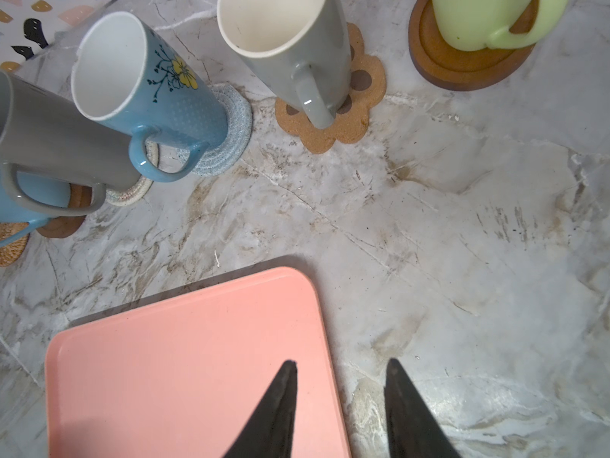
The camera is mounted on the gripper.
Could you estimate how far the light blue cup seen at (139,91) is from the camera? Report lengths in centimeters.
That's 19.0 cm.

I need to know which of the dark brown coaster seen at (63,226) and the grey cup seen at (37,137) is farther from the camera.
The dark brown coaster is deeper.

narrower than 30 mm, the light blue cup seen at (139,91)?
nope

